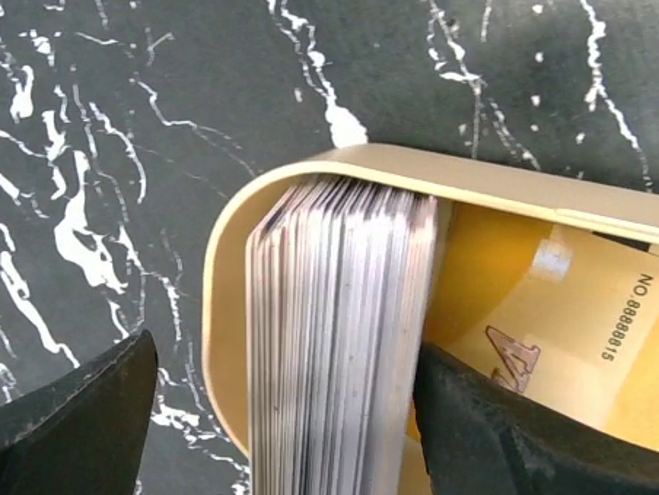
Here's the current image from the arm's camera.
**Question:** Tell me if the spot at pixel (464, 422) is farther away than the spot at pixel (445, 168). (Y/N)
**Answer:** N

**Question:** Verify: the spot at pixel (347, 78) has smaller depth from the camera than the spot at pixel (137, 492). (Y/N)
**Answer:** Y

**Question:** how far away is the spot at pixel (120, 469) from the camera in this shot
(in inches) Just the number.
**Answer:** 4.5

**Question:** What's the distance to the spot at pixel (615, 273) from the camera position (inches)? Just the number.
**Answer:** 5.9

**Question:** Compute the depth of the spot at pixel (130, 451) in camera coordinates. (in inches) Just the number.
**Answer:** 4.8

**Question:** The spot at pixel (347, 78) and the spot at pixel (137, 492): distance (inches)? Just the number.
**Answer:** 8.7

